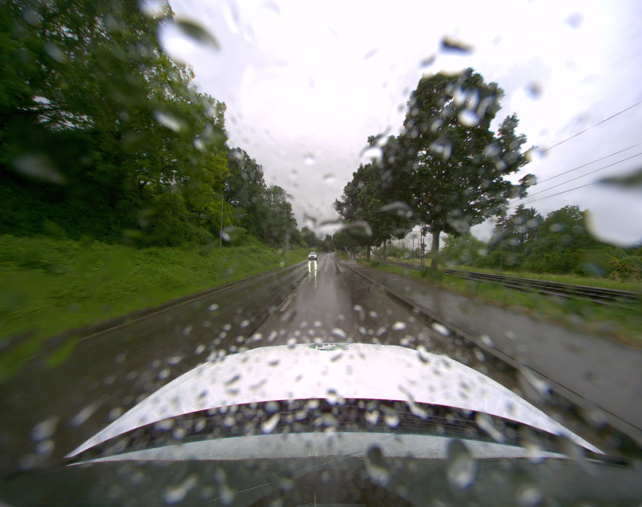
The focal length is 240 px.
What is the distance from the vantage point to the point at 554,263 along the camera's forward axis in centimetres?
3181

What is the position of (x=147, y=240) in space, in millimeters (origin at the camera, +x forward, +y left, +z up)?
(16910, 12494, 837)

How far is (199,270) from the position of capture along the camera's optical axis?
40.4 feet

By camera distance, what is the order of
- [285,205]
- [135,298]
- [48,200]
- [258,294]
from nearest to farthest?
[135,298]
[258,294]
[48,200]
[285,205]

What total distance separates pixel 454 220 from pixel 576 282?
1276 centimetres

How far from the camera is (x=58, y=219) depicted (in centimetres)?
1116

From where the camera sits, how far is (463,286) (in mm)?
8295

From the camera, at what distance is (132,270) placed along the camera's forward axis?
350 inches

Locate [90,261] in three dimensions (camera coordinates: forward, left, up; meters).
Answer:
(7.83, 7.66, -0.30)

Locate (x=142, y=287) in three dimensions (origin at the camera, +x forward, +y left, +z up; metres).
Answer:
(7.93, 6.05, -1.17)

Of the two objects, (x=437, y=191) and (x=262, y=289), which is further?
(x=262, y=289)

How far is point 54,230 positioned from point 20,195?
172cm

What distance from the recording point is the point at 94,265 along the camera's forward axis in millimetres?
7947

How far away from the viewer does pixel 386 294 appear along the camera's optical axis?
30.0 ft

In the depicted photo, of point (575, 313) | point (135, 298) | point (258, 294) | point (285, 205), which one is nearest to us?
point (575, 313)

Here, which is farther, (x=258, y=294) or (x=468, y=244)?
(x=468, y=244)

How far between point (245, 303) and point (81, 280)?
4261mm

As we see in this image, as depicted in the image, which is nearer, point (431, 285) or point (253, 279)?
point (431, 285)

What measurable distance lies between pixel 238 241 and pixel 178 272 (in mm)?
23347

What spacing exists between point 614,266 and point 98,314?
134 ft

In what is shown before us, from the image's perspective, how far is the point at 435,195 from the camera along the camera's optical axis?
10.1 m

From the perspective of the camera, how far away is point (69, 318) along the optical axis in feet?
16.0

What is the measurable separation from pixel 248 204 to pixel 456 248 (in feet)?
181
